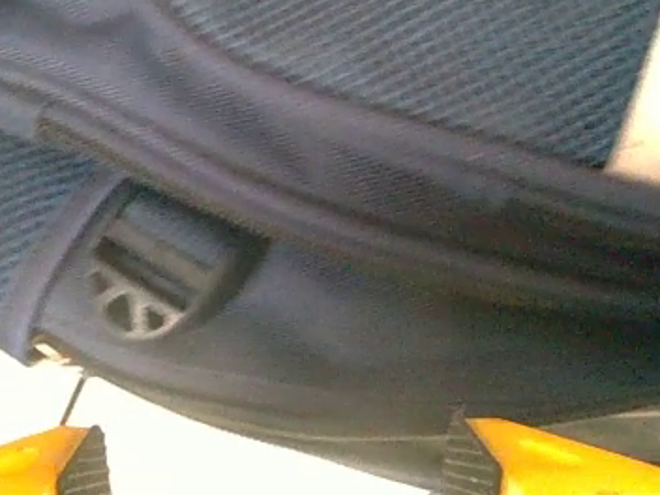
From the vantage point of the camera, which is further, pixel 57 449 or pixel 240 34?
pixel 240 34

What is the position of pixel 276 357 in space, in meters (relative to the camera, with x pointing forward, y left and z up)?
(0.152, 0.011, -0.022)

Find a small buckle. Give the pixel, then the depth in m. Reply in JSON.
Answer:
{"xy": [139, 287], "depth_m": 0.151}

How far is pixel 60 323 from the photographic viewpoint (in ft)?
0.514

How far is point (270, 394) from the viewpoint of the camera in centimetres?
15.4

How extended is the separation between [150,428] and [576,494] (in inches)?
5.93

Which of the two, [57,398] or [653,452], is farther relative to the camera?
[57,398]

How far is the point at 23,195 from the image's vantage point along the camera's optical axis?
0.515ft

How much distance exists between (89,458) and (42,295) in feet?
0.254

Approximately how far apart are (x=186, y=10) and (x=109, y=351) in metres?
0.077

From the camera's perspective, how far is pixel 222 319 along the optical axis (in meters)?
0.153

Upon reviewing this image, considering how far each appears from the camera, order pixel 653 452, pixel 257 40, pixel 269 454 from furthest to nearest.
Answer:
1. pixel 269 454
2. pixel 653 452
3. pixel 257 40

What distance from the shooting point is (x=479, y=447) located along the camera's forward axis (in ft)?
0.275

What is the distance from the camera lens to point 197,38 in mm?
114

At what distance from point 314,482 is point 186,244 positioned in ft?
0.256

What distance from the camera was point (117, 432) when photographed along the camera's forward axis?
20.6 centimetres

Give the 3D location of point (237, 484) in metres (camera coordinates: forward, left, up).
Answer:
(0.196, 0.025, -0.062)

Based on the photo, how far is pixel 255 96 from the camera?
0.114 m
